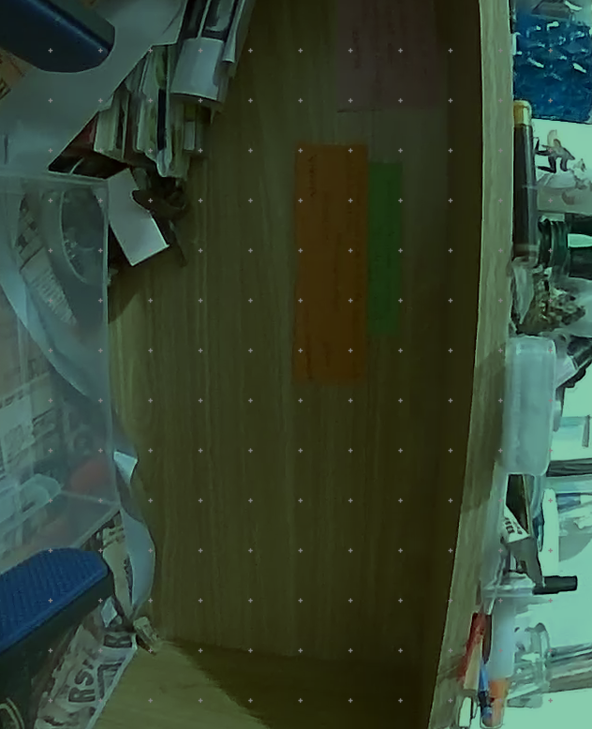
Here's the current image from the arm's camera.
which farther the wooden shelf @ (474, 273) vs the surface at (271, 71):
The surface at (271, 71).
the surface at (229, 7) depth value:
31.9 cm.
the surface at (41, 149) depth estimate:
37.0 cm.
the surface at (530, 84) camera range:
26.1 cm.
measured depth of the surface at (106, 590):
10.3 cm.
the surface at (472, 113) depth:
27.2 cm.
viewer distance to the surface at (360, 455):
51.8 cm.
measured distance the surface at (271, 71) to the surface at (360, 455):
34.9 cm.
